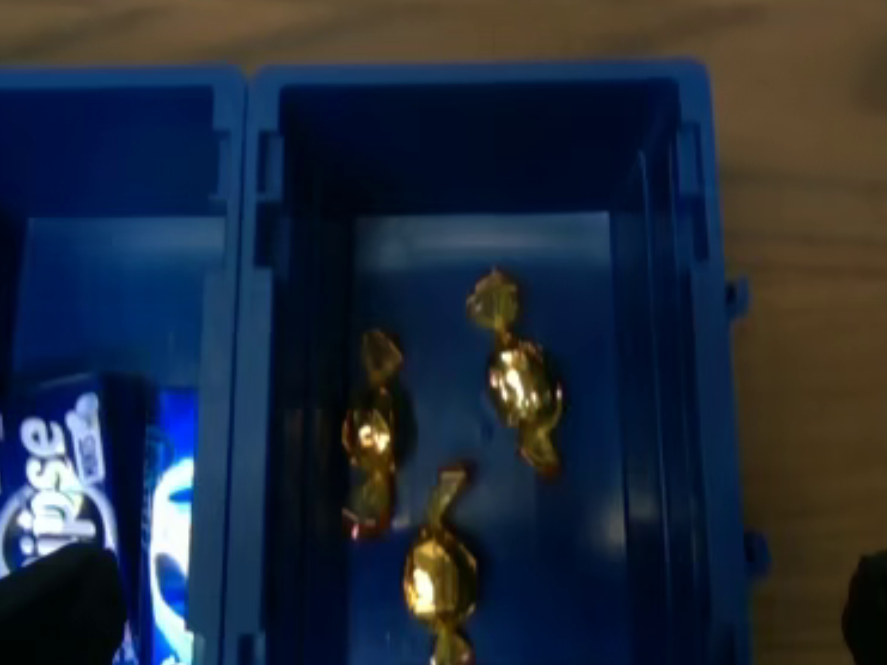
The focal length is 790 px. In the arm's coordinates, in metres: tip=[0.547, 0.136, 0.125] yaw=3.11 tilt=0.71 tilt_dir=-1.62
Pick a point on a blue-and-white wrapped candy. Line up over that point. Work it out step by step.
Blue-and-white wrapped candy: at (89, 520)
Where the gripper would land: (485, 512)
Gap right in the picture ≈ -0.103 m
Gap up in the picture ≈ -0.004 m
Picture right, in the arm's axes = (cos(yaw), sin(yaw)) = (cos(3.11), sin(3.11)) = (-1.000, 0.032)
Picture up, in the arm's axes = (-sin(yaw), cos(yaw)) = (-0.032, -1.000)
Move = gap right × picture right + gap up × picture up = -0.103 × (-1.000, 0.032) + (-0.004) × (-0.032, -1.000) = (0.103, 0.001) m
Target = tip + move = (0.547, 0.136) + (0.103, 0.001) = (0.650, 0.137) m
Length of the move = √(0.103² + 0.001²) = 0.103 m
Already lined up (within 0.02 m)? 0.103 ≥ 0.02, so no
